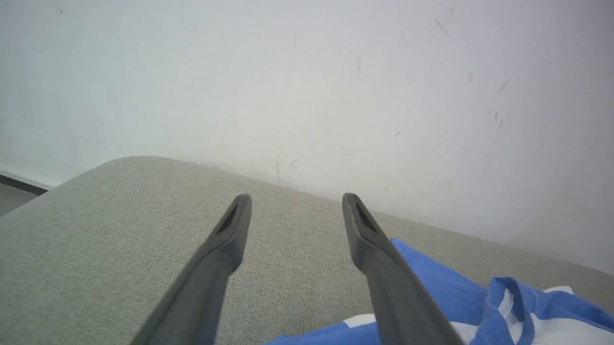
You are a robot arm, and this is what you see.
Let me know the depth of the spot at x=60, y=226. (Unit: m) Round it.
0.26 m.
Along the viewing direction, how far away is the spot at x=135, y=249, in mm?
253 mm.
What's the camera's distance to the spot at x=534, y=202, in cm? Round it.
51 cm.
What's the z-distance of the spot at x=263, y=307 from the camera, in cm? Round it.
22 cm.
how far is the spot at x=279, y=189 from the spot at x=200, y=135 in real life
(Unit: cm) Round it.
27 cm.
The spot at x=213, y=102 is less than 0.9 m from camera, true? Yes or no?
Yes.
